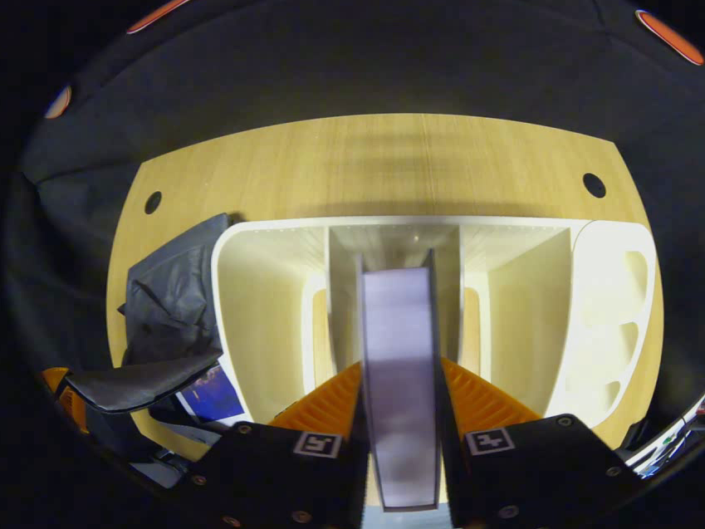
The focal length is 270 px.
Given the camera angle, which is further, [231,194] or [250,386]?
[231,194]

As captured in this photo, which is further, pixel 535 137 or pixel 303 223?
pixel 535 137

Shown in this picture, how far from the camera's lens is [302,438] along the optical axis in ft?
0.23

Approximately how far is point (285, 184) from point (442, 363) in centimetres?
35.8

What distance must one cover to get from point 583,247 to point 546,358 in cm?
10.2

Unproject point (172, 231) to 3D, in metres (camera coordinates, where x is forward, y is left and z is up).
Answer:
(0.394, 0.327, 0.063)

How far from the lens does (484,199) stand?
0.34 meters

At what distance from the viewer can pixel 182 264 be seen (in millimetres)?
335

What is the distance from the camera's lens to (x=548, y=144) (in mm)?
359

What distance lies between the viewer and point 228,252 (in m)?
0.18

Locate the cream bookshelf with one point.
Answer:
[609, 301]

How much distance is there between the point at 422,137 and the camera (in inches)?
15.12

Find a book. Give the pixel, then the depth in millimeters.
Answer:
[399,368], 131 millimeters

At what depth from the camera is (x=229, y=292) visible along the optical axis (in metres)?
0.19

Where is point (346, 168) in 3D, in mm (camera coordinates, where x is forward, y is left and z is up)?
(381, 12, 163)

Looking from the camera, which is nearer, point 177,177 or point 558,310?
point 558,310

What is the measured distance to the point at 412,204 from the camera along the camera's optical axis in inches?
13.86

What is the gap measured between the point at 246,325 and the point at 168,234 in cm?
32.8

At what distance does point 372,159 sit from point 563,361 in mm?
382
